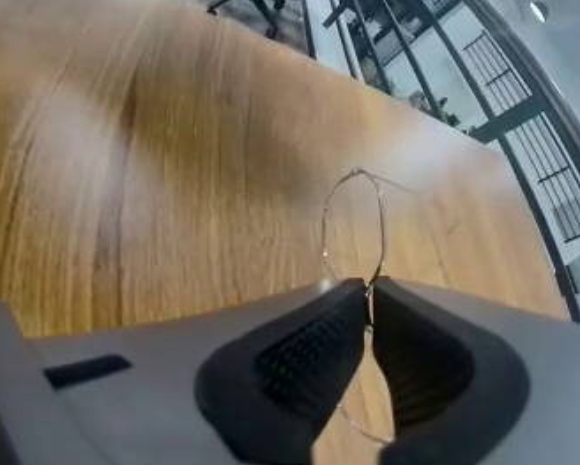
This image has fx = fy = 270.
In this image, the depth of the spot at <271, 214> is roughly 166 millimeters.
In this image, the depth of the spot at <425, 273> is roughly 220 millimeters.
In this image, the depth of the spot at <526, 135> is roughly 3950 millimeters.
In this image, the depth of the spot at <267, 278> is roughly 155 millimeters.
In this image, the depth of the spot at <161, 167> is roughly 139 millimeters.
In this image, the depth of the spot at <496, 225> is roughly 333 millimeters.
